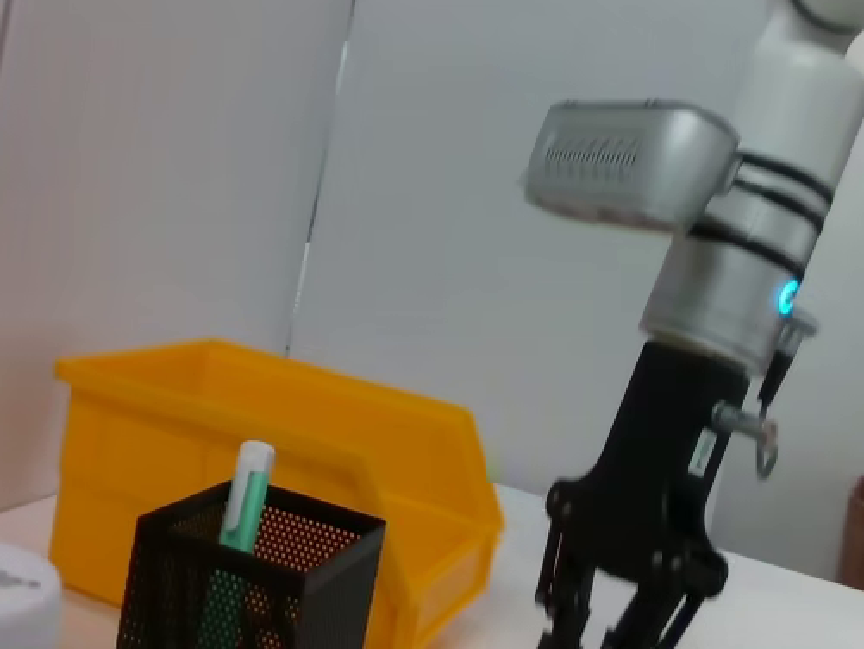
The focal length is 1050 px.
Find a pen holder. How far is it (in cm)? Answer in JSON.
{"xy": [254, 579], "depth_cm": 36.7}
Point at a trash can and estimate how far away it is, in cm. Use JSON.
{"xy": [280, 406], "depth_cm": 64.4}
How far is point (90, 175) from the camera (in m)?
0.66
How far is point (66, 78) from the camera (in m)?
0.62
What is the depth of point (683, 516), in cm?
46.4
